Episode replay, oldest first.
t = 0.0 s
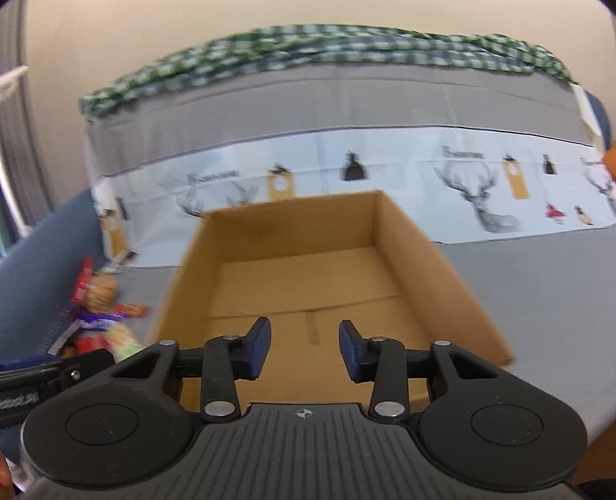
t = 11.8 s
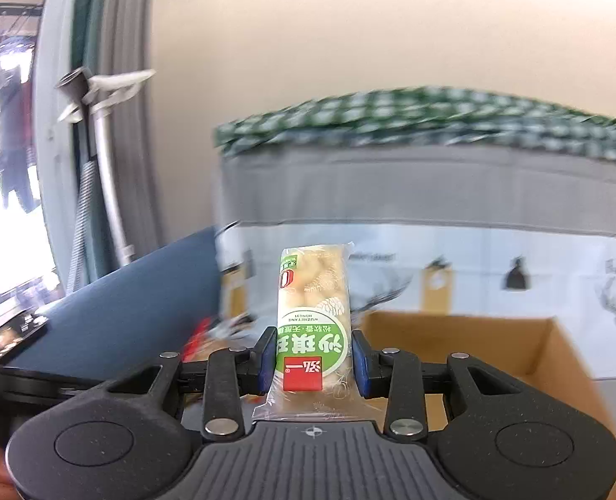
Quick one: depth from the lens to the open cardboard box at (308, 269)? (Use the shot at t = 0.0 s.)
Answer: The depth of the open cardboard box at (308, 269) is 44.4 centimeters.
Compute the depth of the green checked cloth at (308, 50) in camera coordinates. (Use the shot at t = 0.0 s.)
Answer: Measured from the camera, the green checked cloth at (308, 50) is 53.4 centimeters away.
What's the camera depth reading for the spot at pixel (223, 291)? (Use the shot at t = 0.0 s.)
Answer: The spot at pixel (223, 291) has a depth from the camera of 41.4 centimeters.
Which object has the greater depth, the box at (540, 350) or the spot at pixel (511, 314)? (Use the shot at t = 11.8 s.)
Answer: Given the box at (540, 350) and the spot at pixel (511, 314), the farther one from the lens is the spot at pixel (511, 314).
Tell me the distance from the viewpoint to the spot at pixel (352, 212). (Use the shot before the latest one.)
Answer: The camera is separated from the spot at pixel (352, 212) by 44.3 centimeters.
